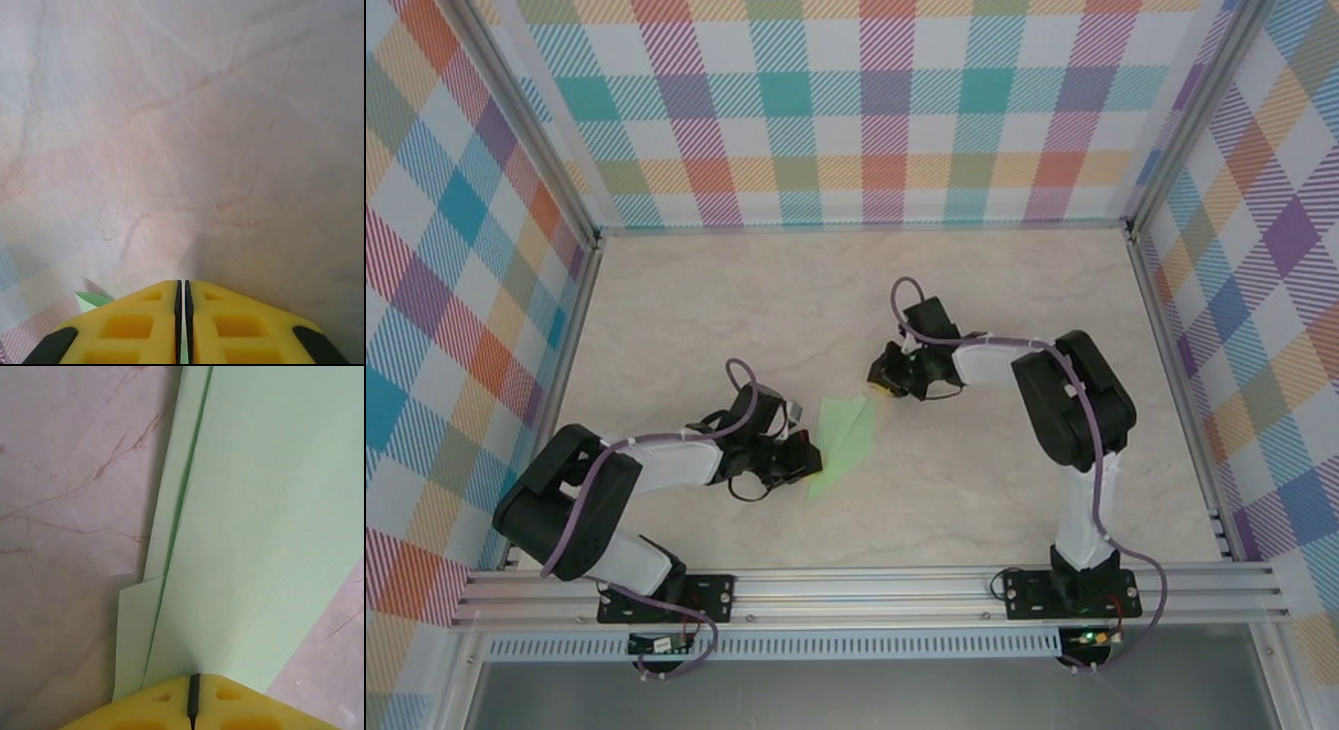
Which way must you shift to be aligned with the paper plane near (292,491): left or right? right
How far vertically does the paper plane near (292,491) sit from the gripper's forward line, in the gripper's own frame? 4 cm up
